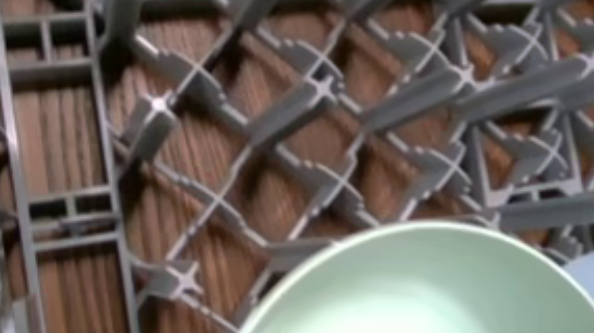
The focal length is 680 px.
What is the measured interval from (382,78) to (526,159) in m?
0.08

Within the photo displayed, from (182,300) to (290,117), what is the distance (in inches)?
3.49

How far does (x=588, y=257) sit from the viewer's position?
0.29m

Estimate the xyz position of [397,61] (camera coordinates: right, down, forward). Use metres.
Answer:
(0.046, -0.049, 0.321)

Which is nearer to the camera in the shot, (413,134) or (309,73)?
(309,73)

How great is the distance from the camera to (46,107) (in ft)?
0.91

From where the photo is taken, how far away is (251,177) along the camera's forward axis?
29.8 centimetres

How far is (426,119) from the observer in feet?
1.06

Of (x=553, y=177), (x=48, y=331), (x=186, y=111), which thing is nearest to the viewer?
(x=48, y=331)

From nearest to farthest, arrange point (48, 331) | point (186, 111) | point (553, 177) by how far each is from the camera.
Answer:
point (48, 331), point (186, 111), point (553, 177)

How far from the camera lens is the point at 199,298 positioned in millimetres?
284

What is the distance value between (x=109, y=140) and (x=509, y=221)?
174mm

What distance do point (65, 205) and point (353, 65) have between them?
142mm

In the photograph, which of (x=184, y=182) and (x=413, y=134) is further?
(x=413, y=134)

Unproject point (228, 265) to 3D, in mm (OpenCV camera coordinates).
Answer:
(-30, 43, 290)

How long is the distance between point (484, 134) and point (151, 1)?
0.16 metres

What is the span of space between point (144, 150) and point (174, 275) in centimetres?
8.0

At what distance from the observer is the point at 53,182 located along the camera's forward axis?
0.902 feet

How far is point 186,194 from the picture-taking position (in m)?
0.29

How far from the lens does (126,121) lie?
28.5cm

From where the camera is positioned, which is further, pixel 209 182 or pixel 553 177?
pixel 553 177

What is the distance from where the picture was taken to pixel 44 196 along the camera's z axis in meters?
0.27

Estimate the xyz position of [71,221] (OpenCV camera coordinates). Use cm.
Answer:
(-9.0, 2.2, 26.7)
